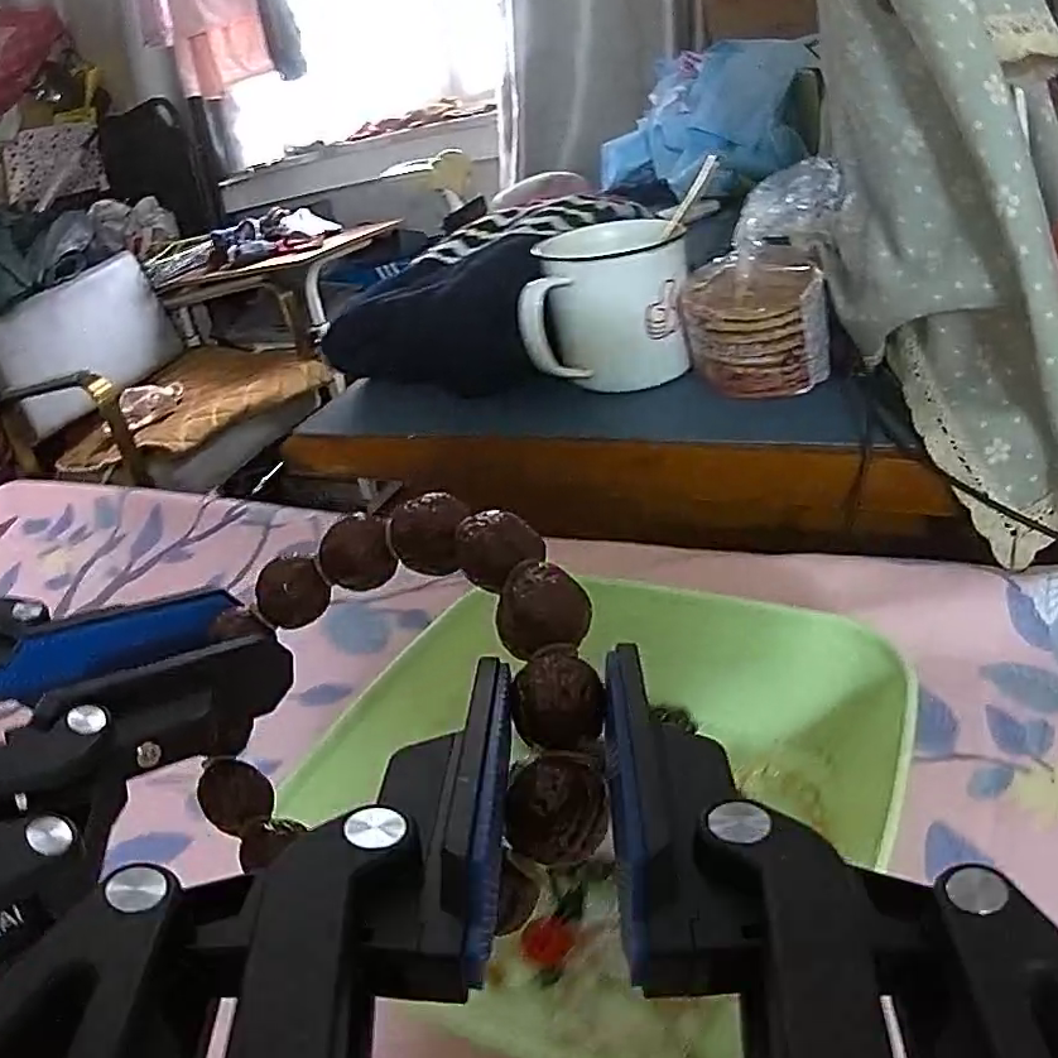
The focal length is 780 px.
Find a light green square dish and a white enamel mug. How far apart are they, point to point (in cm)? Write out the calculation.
Light green square dish: pixel (804, 701), depth ~ 25.8 cm
White enamel mug: pixel (609, 285), depth ~ 41.9 cm
Offset in the image plane ~ 19.6 cm
Depth offset = 41.9 - 25.8 = 16.1 cm
Total distance = sqrt(offset in the image plane**2 + depth offset**2) = sqrt(19.6**2 + 16.1**2) = 25.4 cm
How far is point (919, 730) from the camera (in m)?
0.260
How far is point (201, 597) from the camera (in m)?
0.154
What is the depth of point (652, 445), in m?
0.406
